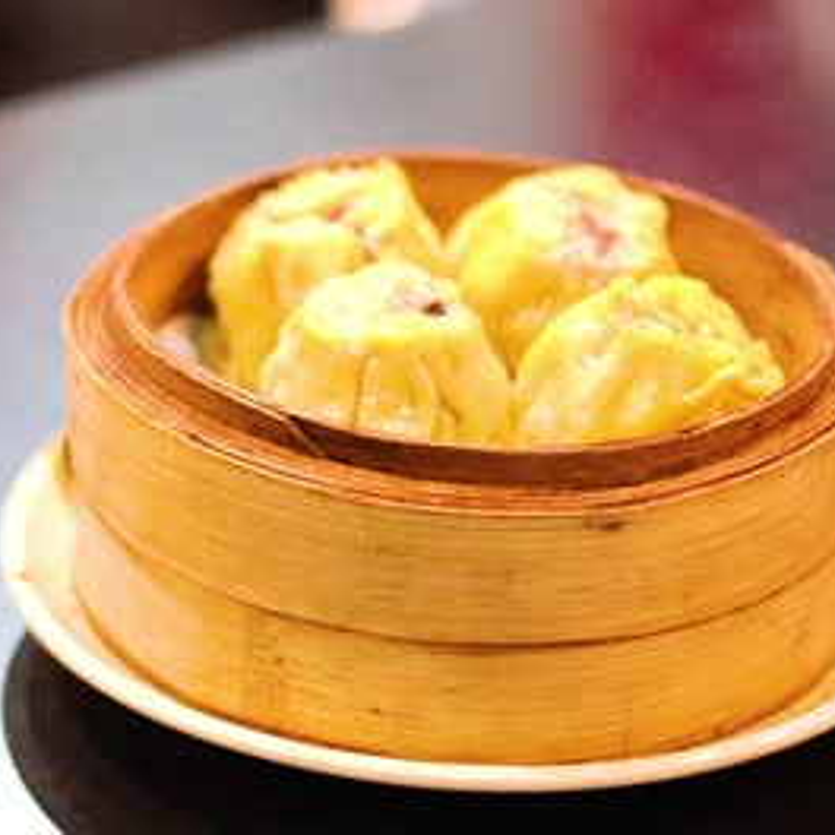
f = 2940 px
Q1. Next, the distance between the spot at pixel (355,450) and the yellow siu mai dumpling at (640,365). No need to be exact.
A1. 58mm

Q2. Depth reading at the yellow siu mai dumpling at (640,365)? No need to be exact.
A2. 527mm

Q3. Compute the norm of the vector from the spot at pixel (444,716) to the spot at pixel (169,593). No need to be exact.
A3. 57mm

Q4. Where along the depth axis is the spot at pixel (185,472), counting from the camera? No need to be exact.
A4. 522mm

Q5. 280mm: is the spot at pixel (169,593) farther than that from the camera? Write 1 for yes and 0 for no.
A5. 1

Q6. quick q: the spot at pixel (444,716) under 300mm from the cam? Write 1 for yes and 0 for no.
A6. 0

Q7. I need to know: is the spot at pixel (355,450) over 300mm from the camera? Write 1 for yes and 0 for no.
A7. 1

